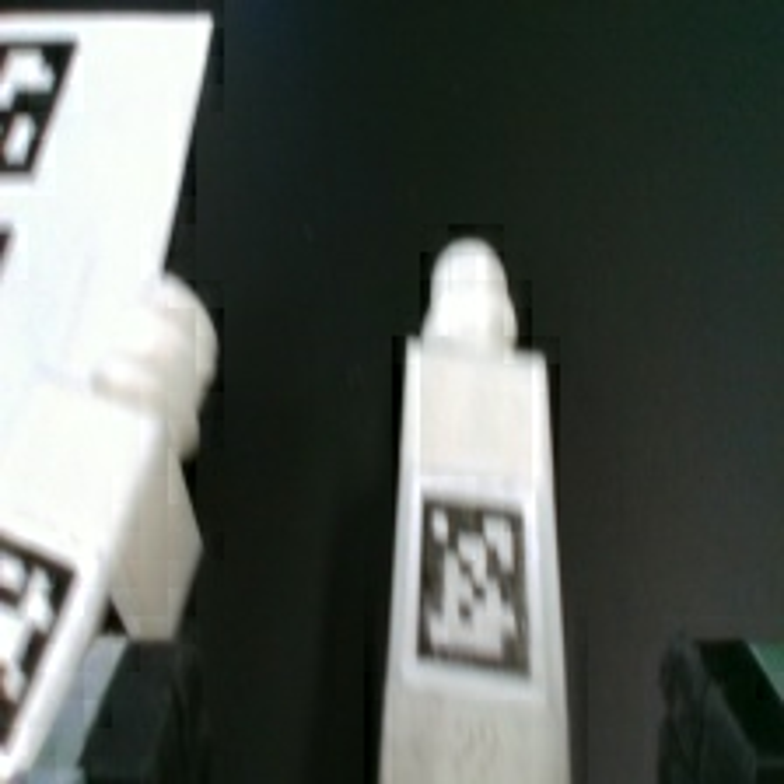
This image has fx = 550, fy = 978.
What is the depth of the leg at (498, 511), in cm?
10.2
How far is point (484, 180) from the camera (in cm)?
18.3
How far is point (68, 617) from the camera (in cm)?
9.5
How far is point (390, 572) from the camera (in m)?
0.133
